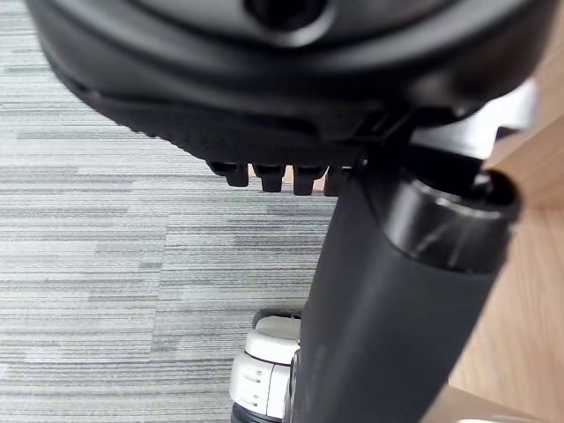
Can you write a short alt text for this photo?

Black robot parts seen close up above a grey striped floor, with a white and black object below.

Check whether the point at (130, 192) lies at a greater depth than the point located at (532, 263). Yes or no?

Yes

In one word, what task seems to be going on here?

Unclear

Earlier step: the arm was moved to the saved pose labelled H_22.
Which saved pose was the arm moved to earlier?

Pose H_22

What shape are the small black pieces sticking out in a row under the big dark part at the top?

They are short, blocky and roughly rectangular, like stubby teeth.

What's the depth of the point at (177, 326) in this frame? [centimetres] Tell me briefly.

53.9 cm.

